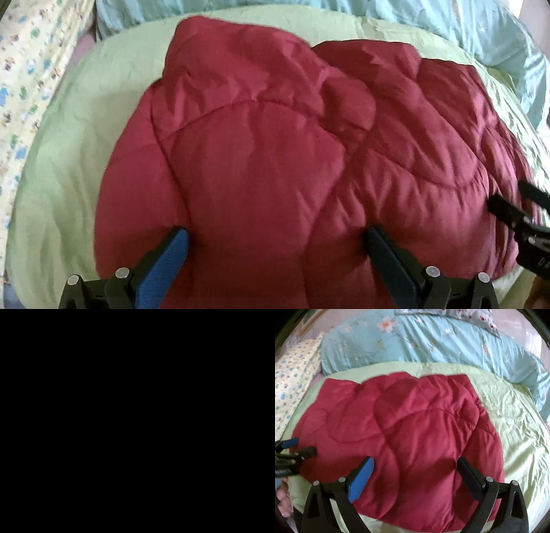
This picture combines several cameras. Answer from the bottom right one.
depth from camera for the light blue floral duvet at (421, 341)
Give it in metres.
0.370 metres
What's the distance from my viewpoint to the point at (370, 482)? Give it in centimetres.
9.8 centimetres
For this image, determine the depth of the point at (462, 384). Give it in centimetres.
19.2 centimetres
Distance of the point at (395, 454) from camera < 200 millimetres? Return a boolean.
true
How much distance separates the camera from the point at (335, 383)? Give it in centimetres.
21.6 centimetres
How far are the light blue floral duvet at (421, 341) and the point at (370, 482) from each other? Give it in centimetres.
52.8 centimetres
